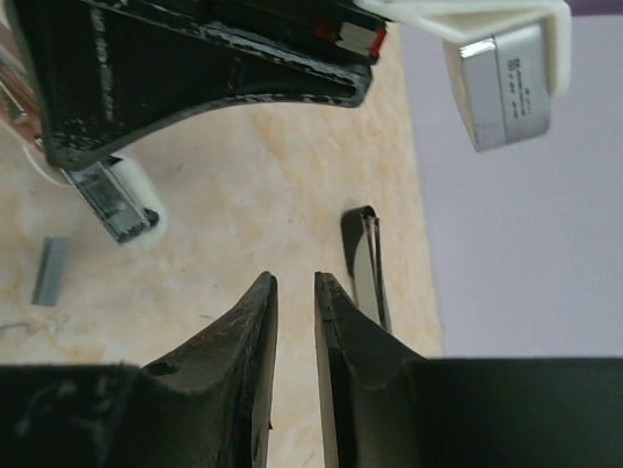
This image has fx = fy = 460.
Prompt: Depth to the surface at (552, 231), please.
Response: 484 millimeters

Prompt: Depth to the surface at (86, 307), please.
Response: 247 millimeters

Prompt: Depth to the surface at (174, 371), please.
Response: 71 millimeters

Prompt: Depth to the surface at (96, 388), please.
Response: 33 millimeters

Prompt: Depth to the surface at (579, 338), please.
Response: 490 millimeters

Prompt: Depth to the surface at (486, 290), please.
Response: 544 millimeters

